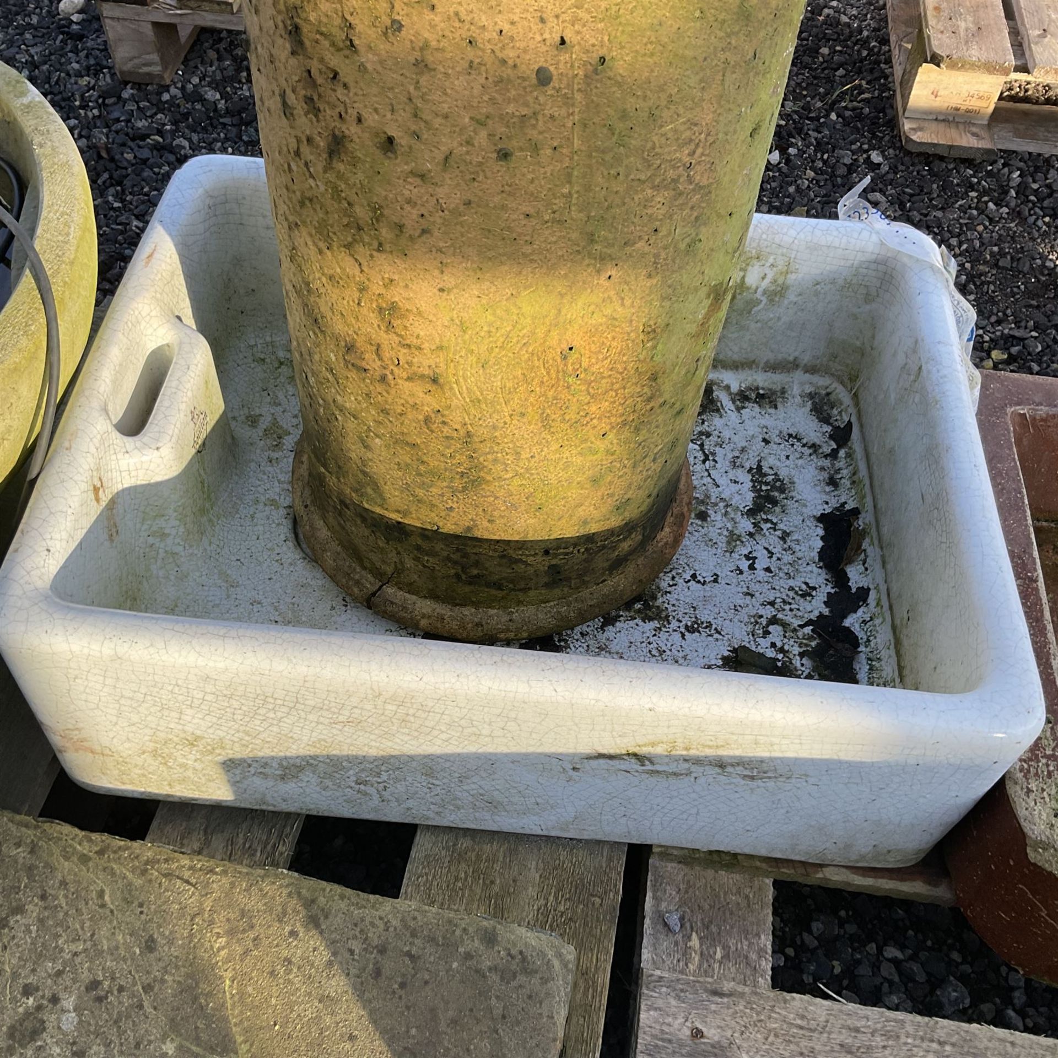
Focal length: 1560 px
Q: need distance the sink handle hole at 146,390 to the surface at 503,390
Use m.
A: It comes to 0.409m.
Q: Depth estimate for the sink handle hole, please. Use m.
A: 1.394m.
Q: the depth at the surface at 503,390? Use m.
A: Maybe 1.146m.
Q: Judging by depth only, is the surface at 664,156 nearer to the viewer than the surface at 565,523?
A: Yes
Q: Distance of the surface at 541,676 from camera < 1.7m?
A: Yes
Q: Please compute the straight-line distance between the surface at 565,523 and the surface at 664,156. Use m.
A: It comes to 0.344m.
